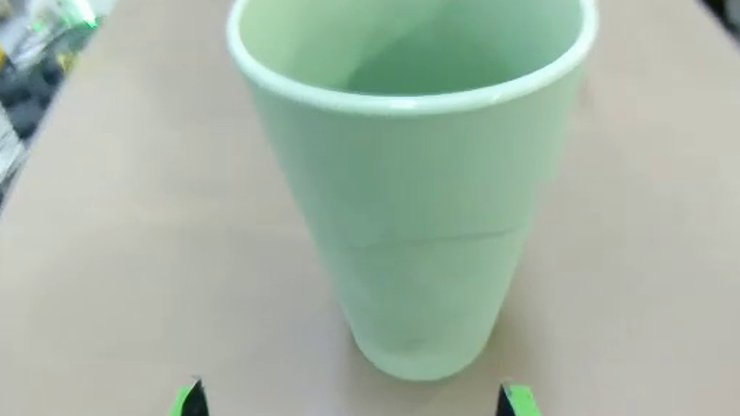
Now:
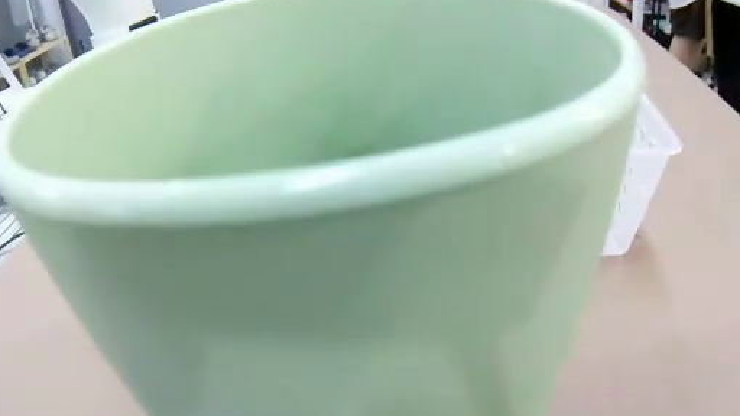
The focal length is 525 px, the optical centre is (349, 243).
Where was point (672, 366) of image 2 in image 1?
[607, 159]
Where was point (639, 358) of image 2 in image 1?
[581, 154]
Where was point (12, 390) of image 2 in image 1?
[80, 257]
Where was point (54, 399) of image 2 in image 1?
[123, 252]
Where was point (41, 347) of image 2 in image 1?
[94, 216]
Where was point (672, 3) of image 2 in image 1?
out of view
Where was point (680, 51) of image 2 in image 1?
out of view
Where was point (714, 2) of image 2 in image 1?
out of view
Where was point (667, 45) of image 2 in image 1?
out of view
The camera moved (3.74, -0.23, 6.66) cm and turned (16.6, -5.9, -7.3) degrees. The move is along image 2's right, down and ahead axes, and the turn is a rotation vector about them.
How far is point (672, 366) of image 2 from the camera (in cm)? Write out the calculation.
Match in image 1: (607, 159)
Lens distortion: too large to triangulate
Estimated depth ≈ 19.8 cm
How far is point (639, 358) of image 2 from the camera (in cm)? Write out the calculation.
Match in image 1: (581, 154)
Lens distortion: too large to triangulate
Estimated depth ≈ 20.5 cm
